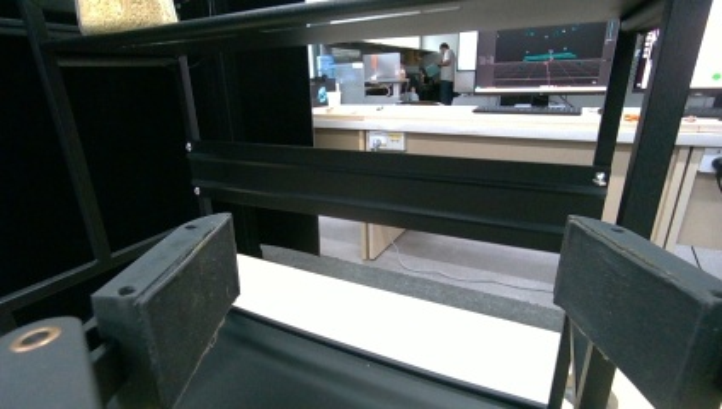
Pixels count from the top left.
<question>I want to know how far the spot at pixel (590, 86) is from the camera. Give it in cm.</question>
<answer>161.4 cm</answer>
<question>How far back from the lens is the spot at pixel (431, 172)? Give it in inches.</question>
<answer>10.1 in</answer>
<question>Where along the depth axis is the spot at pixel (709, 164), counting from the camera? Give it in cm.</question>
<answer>111.2 cm</answer>
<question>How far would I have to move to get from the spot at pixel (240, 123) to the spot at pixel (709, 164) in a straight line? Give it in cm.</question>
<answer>153.9 cm</answer>
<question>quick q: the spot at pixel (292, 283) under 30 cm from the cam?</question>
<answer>no</answer>
